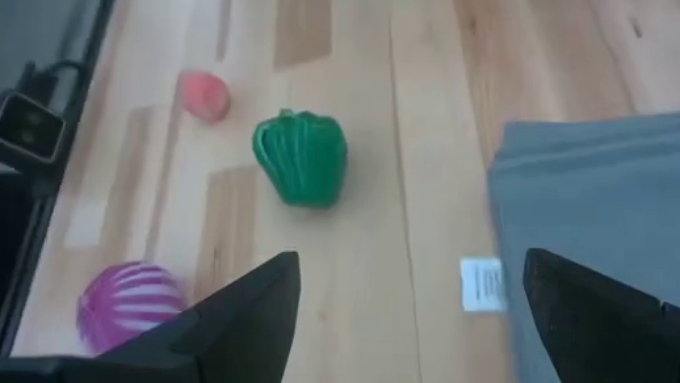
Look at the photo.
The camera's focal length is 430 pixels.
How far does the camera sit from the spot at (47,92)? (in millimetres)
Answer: The spot at (47,92) sits about 365 millimetres away.
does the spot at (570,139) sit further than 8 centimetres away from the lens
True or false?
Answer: true
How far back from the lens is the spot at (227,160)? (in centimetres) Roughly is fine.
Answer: About 29 centimetres from the camera.
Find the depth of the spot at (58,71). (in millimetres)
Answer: Estimated at 387 millimetres.
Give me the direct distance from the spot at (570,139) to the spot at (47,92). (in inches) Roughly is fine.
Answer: I get 15 inches.
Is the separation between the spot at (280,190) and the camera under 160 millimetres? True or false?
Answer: false
